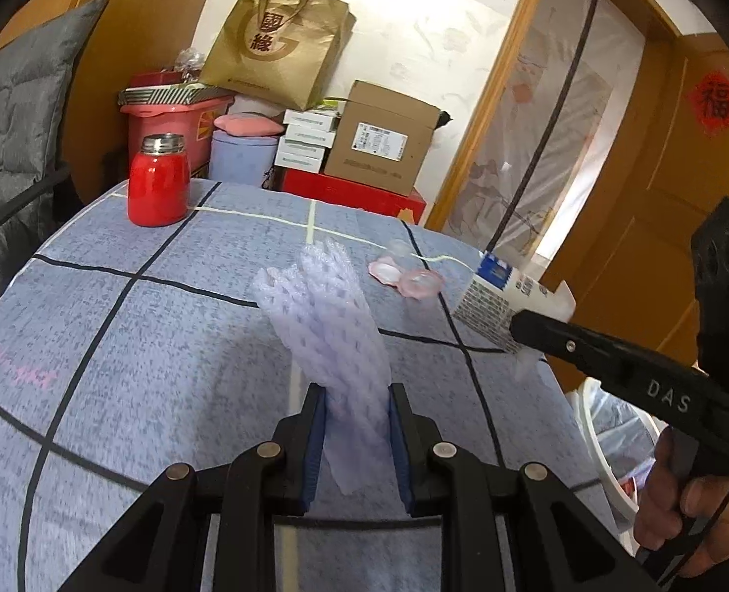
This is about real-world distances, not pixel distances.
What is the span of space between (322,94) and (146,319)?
84.7cm

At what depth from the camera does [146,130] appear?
0.498 meters

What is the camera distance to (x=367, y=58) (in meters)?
0.702

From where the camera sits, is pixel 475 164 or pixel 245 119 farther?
pixel 475 164

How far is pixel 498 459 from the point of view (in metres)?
0.192

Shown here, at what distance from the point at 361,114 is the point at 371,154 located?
11.1 centimetres

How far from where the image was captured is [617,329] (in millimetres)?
813

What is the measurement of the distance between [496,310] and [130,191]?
1.245 feet

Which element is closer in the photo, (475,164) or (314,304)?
(314,304)

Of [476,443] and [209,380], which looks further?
[476,443]

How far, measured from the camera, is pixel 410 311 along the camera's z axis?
30.7 cm

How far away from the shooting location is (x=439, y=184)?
94.9 cm

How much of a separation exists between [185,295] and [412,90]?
879 millimetres

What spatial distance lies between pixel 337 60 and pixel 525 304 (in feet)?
2.969

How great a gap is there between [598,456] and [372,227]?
42.7cm

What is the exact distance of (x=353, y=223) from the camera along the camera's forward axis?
0.436m

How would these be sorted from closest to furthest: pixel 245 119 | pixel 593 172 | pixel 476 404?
pixel 476 404 → pixel 245 119 → pixel 593 172

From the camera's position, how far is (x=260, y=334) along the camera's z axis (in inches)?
8.60

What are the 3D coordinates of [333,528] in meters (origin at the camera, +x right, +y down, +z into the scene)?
(-0.016, 0.121, 0.124)

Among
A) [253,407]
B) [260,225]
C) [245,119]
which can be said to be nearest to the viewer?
[253,407]

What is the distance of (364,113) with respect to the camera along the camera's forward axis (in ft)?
2.146

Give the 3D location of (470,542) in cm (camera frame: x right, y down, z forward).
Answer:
(2.1, 4.8, 4.2)

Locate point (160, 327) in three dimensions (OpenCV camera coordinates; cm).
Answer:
(-15.1, 2.1, 18.8)
